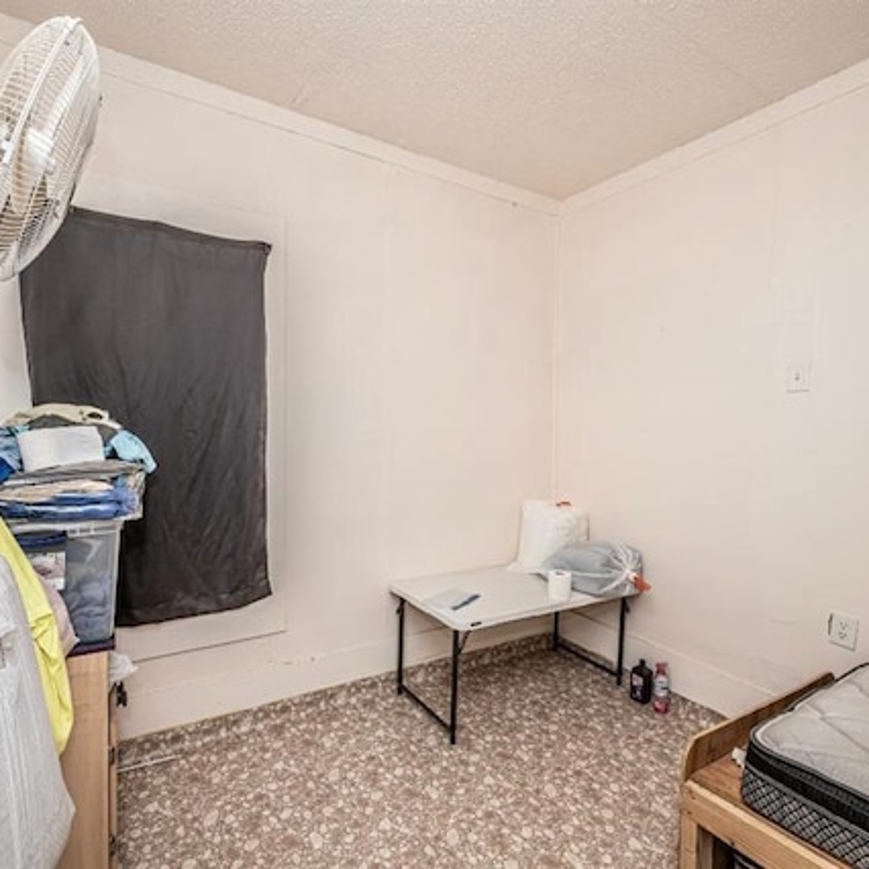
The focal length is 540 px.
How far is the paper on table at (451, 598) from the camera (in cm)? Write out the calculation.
Endpoints: (428, 599), (479, 599)
True span: about 21.4 cm
Span in the image = 479 - 428 = 51 px
Distance = focal length * true span / span in the image = 540 * 21.4 / 51 = 226.6 cm
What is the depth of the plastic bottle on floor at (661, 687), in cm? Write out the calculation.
Endpoints: (661, 661), (661, 714)
True span: about 22.3 cm
Span in the image = 714 - 661 = 53 px
Distance = focal length * true span / span in the image = 540 * 22.3 / 53 = 227.2 cm
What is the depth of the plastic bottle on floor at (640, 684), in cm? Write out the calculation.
Endpoints: (642, 658), (640, 704)
True span: about 20.0 cm
Span in the image = sqrt((642 - 640)^2 + (704 - 658)^2) = 46 px
Distance = focal length * true span / span in the image = 540 * 20.0 / 46 = 234.8 cm
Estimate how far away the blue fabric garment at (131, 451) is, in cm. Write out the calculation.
Endpoints: (105, 443), (157, 466)
True span: about 15.3 cm
Span in the image = sqrt((157 - 105)^2 + (466 - 443)^2) = 57 px
Distance = focal length * true span / span in the image = 540 * 15.3 / 57 = 144.9 cm
